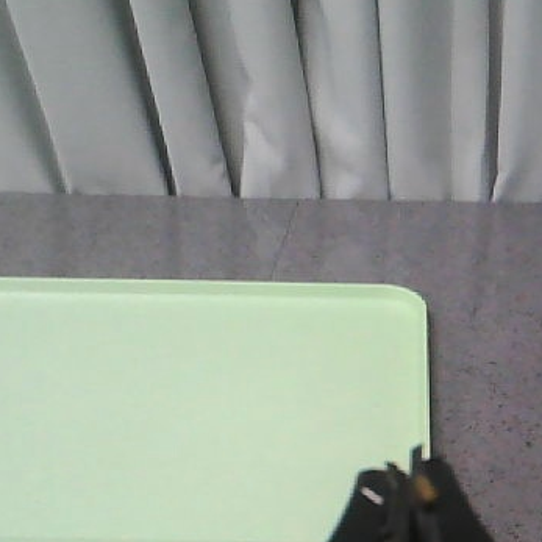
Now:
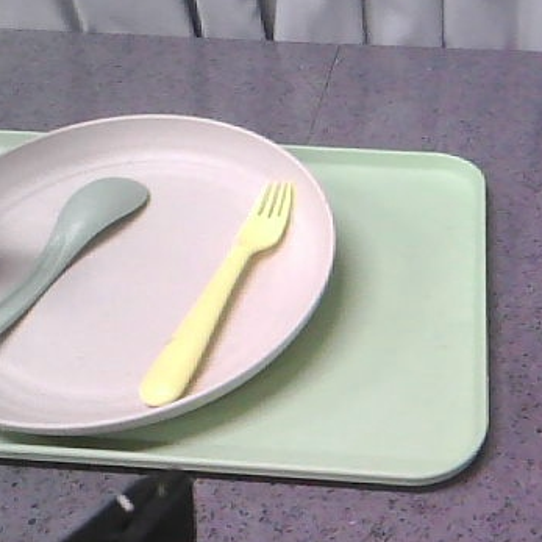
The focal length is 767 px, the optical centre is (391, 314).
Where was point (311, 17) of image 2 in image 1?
[273, 177]
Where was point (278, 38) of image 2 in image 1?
[244, 195]
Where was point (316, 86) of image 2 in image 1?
[277, 233]
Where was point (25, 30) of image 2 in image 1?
[14, 193]
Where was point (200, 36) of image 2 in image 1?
[174, 195]
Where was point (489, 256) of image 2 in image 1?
[432, 370]
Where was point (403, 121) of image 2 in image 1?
[355, 260]
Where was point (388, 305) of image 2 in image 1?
[342, 414]
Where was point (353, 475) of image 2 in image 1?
out of view
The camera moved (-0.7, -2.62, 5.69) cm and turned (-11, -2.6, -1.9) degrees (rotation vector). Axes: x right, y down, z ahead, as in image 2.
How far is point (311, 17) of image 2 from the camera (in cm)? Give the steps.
Same point in image 1: (273, 177)
Lens distortion: small
Corrected for the turn = (273, 177) rotated by (11, 2.6, 1.9) degrees = (310, 15)
Disparity in y = 15 - 17 = -2 px, too small to triangulate
Estimated depth ≈ 67.9 cm
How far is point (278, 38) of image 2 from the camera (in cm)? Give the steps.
Same point in image 1: (244, 195)
Lens distortion: small
Corrected for the turn = (244, 195) rotated by (11, 2.6, 1.9) degrees = (280, 35)
Disparity in y = 35 - 38 = -3 px, too small to triangulate
Estimated depth ≈ 69.6 cm
